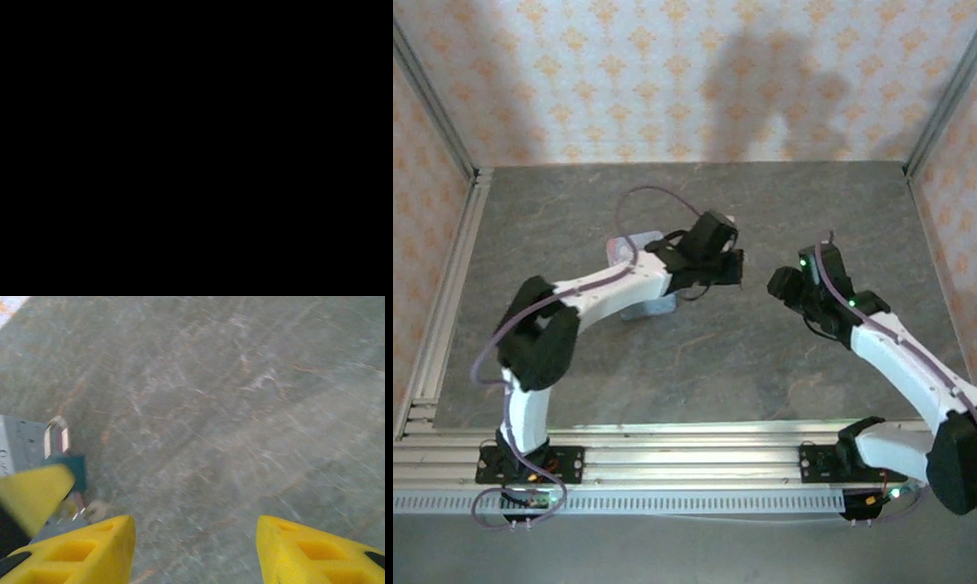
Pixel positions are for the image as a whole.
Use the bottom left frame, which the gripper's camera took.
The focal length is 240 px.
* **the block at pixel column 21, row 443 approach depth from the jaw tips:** 7.3 inches.
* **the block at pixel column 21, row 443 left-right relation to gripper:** Left.
